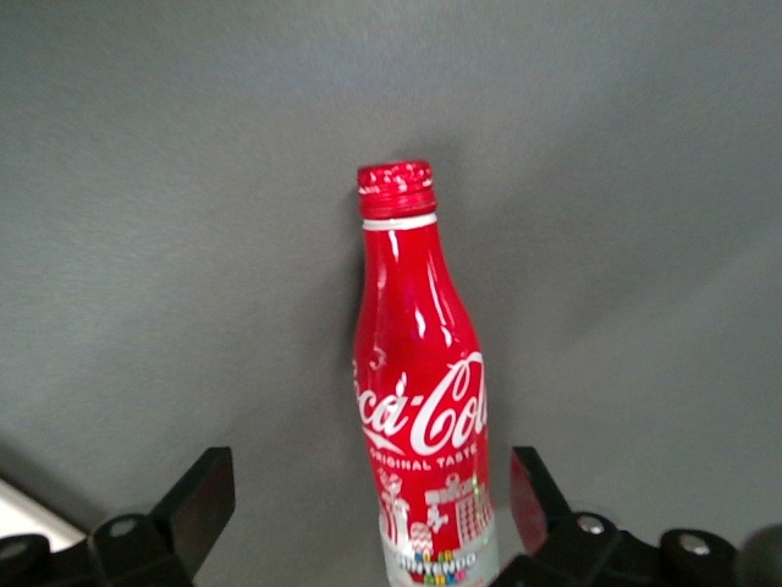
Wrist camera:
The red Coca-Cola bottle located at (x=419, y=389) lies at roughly 159 millimetres from the camera.
